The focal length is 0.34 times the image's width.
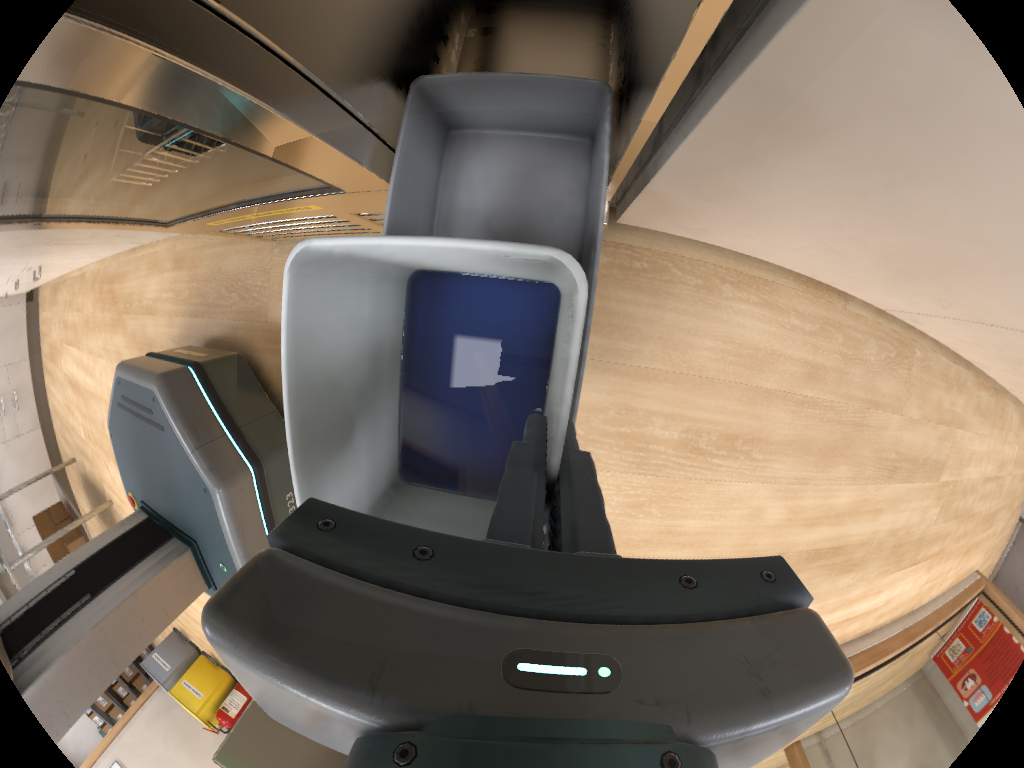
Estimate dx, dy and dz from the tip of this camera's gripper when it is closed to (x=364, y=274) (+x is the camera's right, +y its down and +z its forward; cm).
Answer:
(-10.8, -9.4, -1.8)

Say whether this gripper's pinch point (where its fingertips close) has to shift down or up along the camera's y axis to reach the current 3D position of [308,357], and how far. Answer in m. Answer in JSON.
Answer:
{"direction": "up", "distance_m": 0.043}

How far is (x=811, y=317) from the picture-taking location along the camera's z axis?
0.48 m

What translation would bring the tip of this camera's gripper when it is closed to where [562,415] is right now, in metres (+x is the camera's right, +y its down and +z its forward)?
(-0.003, -0.019, -0.081)

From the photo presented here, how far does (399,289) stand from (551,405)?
144 millimetres

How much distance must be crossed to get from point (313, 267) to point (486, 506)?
0.721 feet

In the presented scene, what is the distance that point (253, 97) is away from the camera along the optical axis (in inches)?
3.29

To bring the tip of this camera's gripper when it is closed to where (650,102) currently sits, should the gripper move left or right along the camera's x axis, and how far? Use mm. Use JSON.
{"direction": "right", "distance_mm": 48}

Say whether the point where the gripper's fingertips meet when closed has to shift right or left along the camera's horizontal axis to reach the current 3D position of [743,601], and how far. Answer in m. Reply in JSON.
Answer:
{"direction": "right", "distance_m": 0.029}

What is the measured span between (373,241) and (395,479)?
220 millimetres

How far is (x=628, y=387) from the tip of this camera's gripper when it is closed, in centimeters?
38.4

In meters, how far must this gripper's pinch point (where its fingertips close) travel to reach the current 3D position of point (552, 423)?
0.06

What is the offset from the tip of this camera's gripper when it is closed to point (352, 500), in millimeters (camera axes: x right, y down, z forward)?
(-127, 47, 2)

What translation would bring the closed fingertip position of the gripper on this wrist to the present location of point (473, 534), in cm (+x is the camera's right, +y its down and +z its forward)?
(-5.0, 8.0, 3.4)

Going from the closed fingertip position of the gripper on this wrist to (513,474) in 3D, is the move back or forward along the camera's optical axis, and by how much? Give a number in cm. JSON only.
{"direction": "back", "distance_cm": 7.7}

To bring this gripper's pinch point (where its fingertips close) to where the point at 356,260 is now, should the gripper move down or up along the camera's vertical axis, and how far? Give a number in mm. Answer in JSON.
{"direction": "up", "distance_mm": 96}

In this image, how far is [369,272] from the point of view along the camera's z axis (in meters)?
0.19

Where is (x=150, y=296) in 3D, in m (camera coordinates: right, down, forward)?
(-1.080, -0.261, 0.621)

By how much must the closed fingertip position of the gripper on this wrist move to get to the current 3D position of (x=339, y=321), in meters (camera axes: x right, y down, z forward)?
(-0.114, -0.064, -0.035)

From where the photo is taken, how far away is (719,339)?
0.51 metres
